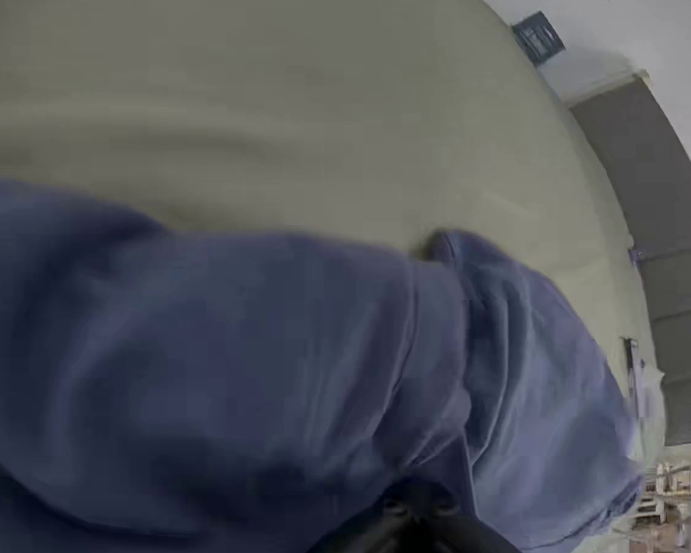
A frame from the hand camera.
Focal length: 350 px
The estimated depth of the spot at column 669, row 378 from the camera is 535 mm.
The distance from the camera to the spot at column 571, row 135 is 657 mm.
Seen from the camera, the spot at column 471, row 188 lies at a depth of 221 mm.
Weighing the spot at column 658, row 387 against the spot at column 655, row 144 for camera distance, the nearer is the spot at column 658, row 387.
The spot at column 471, row 188 and the spot at column 571, row 135 are 672 mm apart.
Between the spot at column 597, row 283 and the spot at column 662, row 400, the one more in the foreground is the spot at column 597, row 283.
